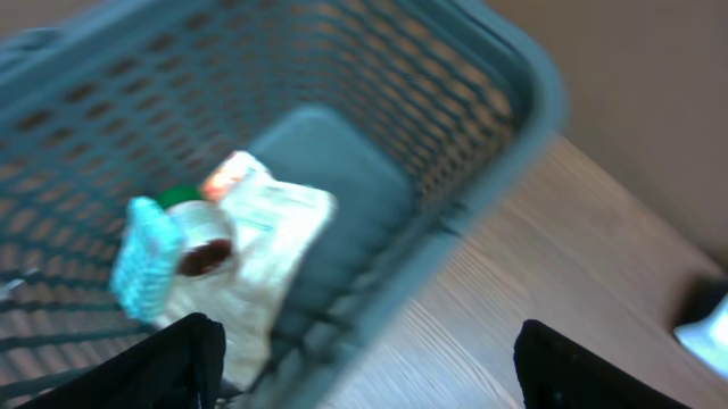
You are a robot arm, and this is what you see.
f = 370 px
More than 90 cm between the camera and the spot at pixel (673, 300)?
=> No
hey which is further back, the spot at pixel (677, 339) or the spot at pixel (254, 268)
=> spot at pixel (677, 339)
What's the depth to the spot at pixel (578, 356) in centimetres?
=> 7.2
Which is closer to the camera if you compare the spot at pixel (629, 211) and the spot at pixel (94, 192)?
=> spot at pixel (94, 192)
